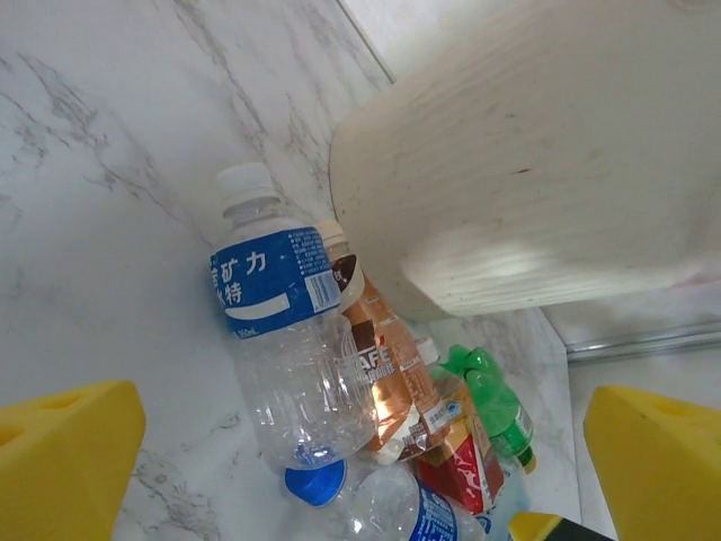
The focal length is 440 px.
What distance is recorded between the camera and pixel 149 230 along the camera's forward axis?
0.751 ft

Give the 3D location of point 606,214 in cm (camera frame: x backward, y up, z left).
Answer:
(-25.4, 3.1, -14.4)

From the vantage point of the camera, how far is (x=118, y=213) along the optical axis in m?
0.22

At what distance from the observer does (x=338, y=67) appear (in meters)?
0.43

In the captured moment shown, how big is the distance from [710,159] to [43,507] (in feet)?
0.92

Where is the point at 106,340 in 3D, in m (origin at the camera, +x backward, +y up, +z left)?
(-0.198, -0.033, 0.115)

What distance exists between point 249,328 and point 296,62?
0.26 m

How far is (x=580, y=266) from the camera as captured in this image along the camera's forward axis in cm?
28.7

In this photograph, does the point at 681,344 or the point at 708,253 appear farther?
the point at 681,344

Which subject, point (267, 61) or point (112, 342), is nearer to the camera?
point (112, 342)

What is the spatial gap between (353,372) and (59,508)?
0.18 m

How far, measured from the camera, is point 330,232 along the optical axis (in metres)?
0.30

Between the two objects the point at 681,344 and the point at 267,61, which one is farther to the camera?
the point at 681,344

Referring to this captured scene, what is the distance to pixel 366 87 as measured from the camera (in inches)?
18.33

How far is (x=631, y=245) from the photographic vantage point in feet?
0.85

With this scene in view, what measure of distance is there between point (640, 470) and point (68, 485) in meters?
0.10

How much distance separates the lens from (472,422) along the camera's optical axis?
0.33 meters

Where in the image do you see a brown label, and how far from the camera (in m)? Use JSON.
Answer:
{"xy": [377, 366], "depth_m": 0.277}
